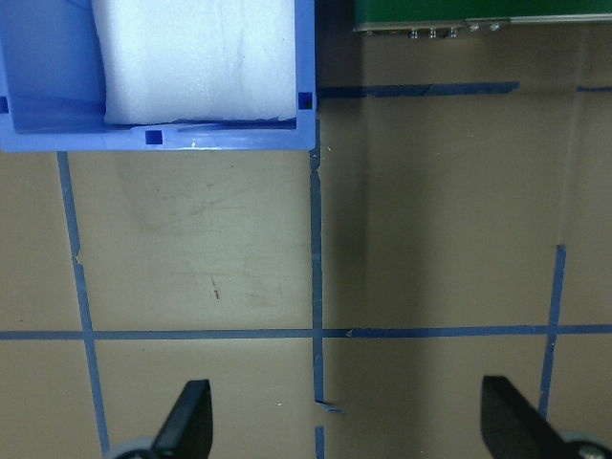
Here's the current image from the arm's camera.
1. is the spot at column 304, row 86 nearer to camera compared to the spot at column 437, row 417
Yes
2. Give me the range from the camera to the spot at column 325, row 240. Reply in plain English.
The spot at column 325, row 240 appears at a camera distance of 430 millimetres.
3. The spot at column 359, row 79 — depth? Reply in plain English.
From the viewpoint of this photo, the spot at column 359, row 79 is 393 millimetres away.
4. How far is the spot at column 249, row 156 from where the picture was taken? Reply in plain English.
Seen from the camera, the spot at column 249, row 156 lies at a depth of 411 millimetres.
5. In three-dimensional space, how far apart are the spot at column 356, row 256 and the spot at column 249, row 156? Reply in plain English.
The estimated distance from the spot at column 249, row 156 to the spot at column 356, row 256 is 141 millimetres.
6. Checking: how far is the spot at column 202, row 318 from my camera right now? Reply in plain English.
From the viewpoint of this photo, the spot at column 202, row 318 is 454 millimetres away.
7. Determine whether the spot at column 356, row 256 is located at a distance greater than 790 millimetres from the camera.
No
